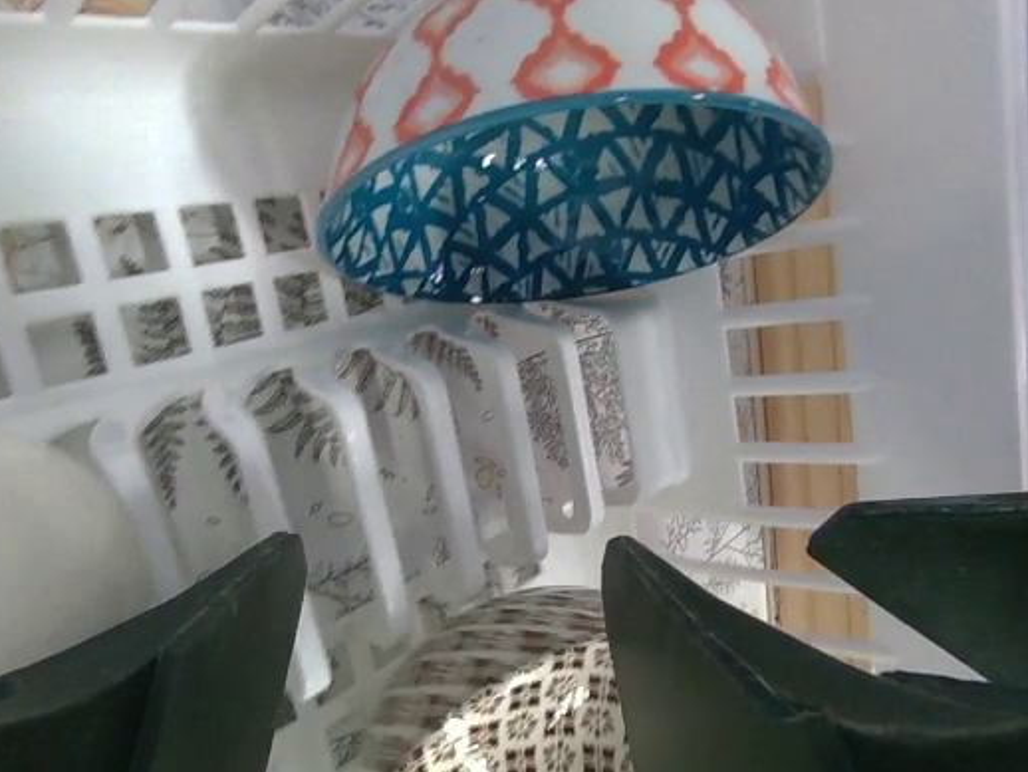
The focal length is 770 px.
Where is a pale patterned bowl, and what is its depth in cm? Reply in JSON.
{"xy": [578, 129], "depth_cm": 22.1}
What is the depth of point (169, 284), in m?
0.18
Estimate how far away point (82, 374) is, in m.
0.17
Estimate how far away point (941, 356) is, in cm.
19.0
